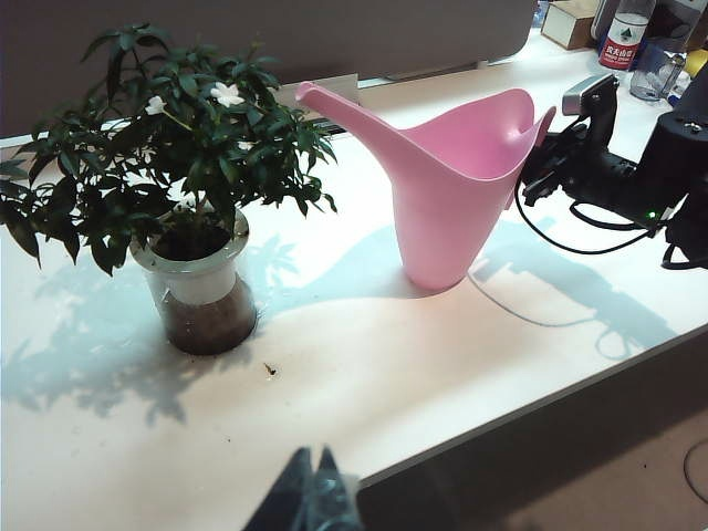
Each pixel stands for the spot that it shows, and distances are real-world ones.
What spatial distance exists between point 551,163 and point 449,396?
27.4 cm

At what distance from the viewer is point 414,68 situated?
1017mm

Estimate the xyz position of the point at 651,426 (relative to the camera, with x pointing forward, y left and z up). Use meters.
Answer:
(1.356, -0.772, -0.429)

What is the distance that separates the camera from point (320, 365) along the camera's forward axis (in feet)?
1.811

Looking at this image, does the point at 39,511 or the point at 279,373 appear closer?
the point at 39,511

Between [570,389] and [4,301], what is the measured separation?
2.155ft

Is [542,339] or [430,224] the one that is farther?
[542,339]

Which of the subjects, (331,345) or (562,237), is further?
(562,237)

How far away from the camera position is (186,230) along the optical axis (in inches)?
19.31

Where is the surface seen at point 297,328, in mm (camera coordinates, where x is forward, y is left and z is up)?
(586, 78, -72)

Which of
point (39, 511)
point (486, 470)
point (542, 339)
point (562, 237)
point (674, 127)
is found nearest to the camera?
point (39, 511)

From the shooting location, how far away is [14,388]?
20.20 inches

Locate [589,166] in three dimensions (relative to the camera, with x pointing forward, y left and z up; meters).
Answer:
(0.539, -0.241, 0.107)

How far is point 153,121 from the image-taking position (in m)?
0.363

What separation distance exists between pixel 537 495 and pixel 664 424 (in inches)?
17.40

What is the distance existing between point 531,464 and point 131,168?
120.4 centimetres

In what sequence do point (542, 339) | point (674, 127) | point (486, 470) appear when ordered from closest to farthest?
1. point (674, 127)
2. point (542, 339)
3. point (486, 470)

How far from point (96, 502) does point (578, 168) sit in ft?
1.869

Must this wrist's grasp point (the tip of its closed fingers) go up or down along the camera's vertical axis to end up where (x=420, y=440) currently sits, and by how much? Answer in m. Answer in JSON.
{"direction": "down", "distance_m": 0.134}

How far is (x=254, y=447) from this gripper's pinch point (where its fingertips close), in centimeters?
42.2

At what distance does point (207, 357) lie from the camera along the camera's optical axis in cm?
55.1

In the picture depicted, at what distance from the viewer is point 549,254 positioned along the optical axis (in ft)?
2.289

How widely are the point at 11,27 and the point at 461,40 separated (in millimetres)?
768

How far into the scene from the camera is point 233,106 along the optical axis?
37.8 cm

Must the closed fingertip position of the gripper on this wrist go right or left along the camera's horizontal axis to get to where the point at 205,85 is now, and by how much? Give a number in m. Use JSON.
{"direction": "left", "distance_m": 0.106}

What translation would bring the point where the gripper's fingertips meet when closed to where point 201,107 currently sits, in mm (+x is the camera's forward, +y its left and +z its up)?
(261, 105, 150)

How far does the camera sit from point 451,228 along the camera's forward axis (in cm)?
53.8
